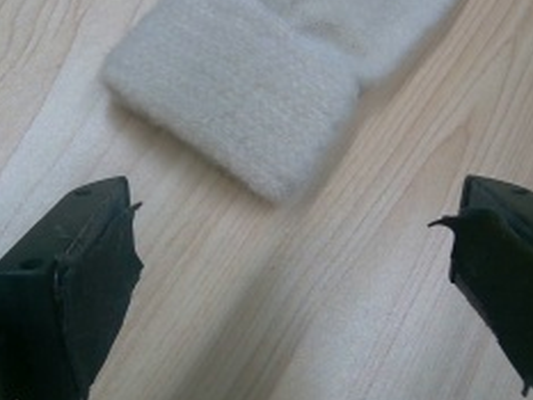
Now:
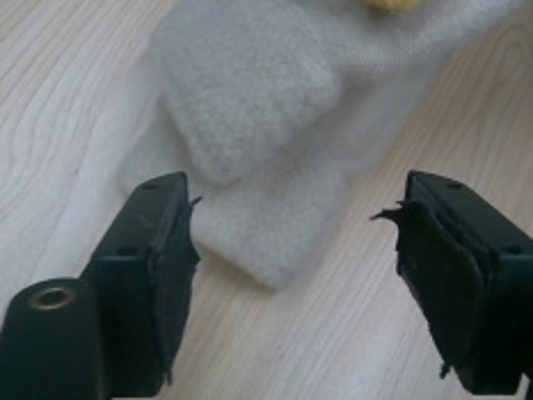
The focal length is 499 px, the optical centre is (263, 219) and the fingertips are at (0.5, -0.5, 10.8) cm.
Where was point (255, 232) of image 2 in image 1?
[251, 133]
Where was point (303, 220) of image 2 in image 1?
[307, 125]
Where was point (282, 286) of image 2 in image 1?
[282, 200]
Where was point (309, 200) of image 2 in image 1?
[316, 104]
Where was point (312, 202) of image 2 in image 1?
[318, 107]
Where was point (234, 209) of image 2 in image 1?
[229, 106]
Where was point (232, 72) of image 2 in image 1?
out of view
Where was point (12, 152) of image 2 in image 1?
out of view
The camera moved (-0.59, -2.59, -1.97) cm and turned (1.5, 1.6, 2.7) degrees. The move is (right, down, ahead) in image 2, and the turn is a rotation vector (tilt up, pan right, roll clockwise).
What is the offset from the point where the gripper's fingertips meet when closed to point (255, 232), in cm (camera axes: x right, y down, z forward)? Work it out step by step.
Same point in image 1: (251, 133)
Lens distortion: small
With the camera's turn undone = (251, 133) rotated by (-1.5, -1.6, -2.7) degrees = (233, 147)
Disparity in y = 147 − 232 = -85 px
Pixels from centre = 147 − 219 = -72 px
Depth = (focal length × move down − pixels from centre × move ahead) ÷ disparity = (499 × (-2.59) − (-72) × (-1.97)) ÷ (-85) = (-1292.41 − 141.84) ÷ (-85) = -1434.25 ÷ (-85) = 16.9 cm
Right of the camera = (x − centre x) × depth ÷ focal length = (255 − 263) × 16.9 ÷ 499 = -0.3 cm
Down from the camera = (y − centre y) × depth ÷ focal length = (232 − 219) × 16.9 ÷ 499 = 0.4 cm
Offset = (right, down, depth) − fingertips = (-0.3, 0.4, 16.9) − (0.5, -0.5, 10.8) = (-0.8, 0.9, 6.1) cm
Is that point where the fingertips would close? no
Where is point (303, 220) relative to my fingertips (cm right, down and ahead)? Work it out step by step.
Same point in image 1: (307, 125)
Lens distortion: small
With the camera's turn undone = (307, 125) rotated by (-1.5, -1.6, -2.7) degrees = (289, 137)
Disparity in y = 137 − 220 = -83 px
Pixels from centre = 137 − 219 = -82 px
Depth = (focal length × move down − pixels from centre × move ahead) ÷ disparity = (499 × (-2.59) − (-82) × (-1.97)) ÷ (-83) = (-1292.41 − 161.54) ÷ (-83) = -1453.95 ÷ (-83) = 17.5 cm
Right of the camera = (x − centre x) × depth ÷ focal length = (303 − 263) × 17.5 ÷ 499 = 1.4 cm
Down from the camera = (y − centre y) × depth ÷ focal length = (220 − 219) × 17.5 ÷ 499 = 0.0 cm
Offset = (right, down, depth) − fingertips = (1.4, 0.0, 17.5) − (0.5, -0.5, 10.8) = (0.9, 0.5, 6.7) cm
Is that point where the fingertips would close? no
